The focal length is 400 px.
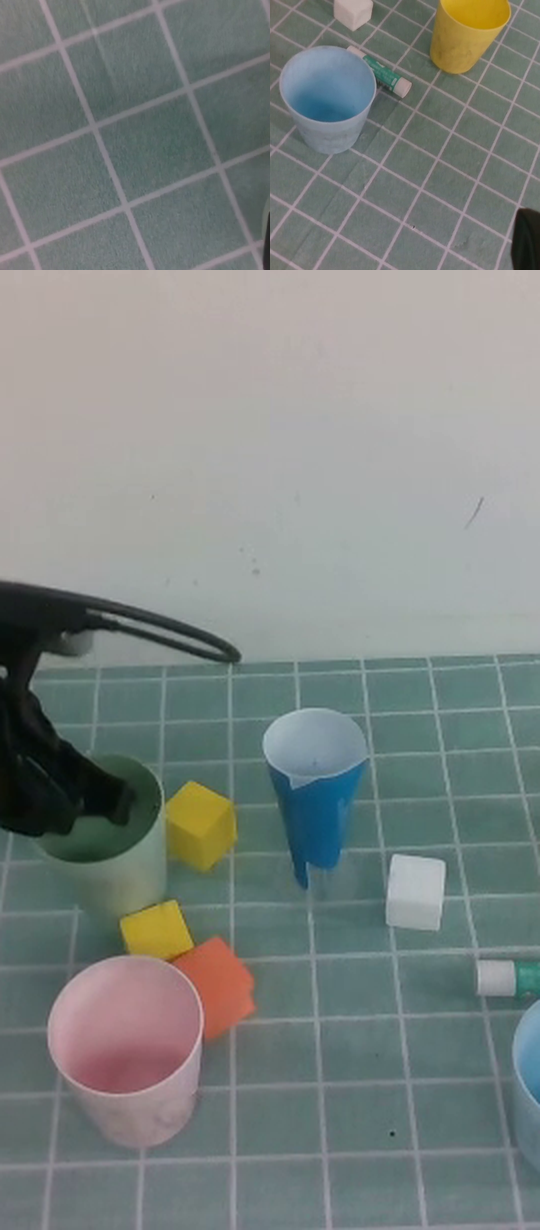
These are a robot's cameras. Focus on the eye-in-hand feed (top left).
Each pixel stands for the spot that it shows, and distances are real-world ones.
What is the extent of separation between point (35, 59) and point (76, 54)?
2.1 centimetres

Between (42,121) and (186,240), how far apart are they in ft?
0.312

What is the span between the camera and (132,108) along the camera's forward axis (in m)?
0.206

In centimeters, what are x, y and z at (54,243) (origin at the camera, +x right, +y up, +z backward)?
(-4.0, -5.5, -20.2)

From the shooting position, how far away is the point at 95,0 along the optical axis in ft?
0.687

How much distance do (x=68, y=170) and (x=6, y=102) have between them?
4.7cm

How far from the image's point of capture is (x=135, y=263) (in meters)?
0.201

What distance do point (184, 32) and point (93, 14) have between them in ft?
0.158

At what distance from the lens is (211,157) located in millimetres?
205

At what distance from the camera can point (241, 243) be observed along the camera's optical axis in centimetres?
20.2

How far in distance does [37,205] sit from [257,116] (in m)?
0.122

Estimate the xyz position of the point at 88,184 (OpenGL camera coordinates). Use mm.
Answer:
(-23, -25, -204)

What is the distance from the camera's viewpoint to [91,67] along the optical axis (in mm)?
208

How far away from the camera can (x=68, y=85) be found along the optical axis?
0.207m

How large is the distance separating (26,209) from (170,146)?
0.079 metres

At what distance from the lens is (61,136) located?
205 millimetres

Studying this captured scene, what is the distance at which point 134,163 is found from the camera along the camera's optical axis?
0.671ft

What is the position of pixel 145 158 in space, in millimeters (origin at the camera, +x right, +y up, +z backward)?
(6, -12, -205)
